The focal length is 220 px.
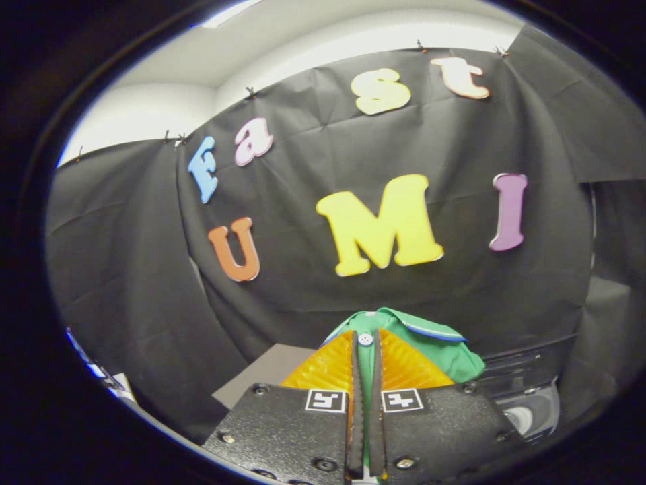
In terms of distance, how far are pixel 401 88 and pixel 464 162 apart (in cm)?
35.2

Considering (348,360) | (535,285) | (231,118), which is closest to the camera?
(348,360)

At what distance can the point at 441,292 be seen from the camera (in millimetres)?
607

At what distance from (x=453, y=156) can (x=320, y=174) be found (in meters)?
0.411

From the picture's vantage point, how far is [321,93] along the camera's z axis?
59.6 centimetres

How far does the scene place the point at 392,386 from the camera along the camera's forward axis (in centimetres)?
7.2

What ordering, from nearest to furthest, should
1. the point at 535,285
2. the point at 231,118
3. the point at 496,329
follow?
the point at 535,285, the point at 496,329, the point at 231,118

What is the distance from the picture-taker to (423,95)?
47.2 cm

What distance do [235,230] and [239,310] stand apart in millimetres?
446

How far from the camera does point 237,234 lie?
87.4 cm

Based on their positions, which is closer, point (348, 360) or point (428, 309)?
point (348, 360)

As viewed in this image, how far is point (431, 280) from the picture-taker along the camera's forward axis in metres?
0.608

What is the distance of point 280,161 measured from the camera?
71.6 cm

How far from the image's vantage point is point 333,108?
1.951ft

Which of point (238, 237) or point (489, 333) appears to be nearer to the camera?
point (489, 333)

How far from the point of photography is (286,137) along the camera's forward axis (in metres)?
0.684

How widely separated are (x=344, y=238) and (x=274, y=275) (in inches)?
13.66

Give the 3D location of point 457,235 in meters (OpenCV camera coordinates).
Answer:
(0.389, -0.025, 0.544)

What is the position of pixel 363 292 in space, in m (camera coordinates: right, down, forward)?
(0.132, 0.191, 0.703)

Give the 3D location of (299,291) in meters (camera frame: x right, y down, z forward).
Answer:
(-0.093, 0.210, 0.806)

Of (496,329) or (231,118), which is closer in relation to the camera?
(496,329)

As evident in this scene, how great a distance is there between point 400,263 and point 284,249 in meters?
0.406

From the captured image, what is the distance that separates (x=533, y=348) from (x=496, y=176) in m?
0.844
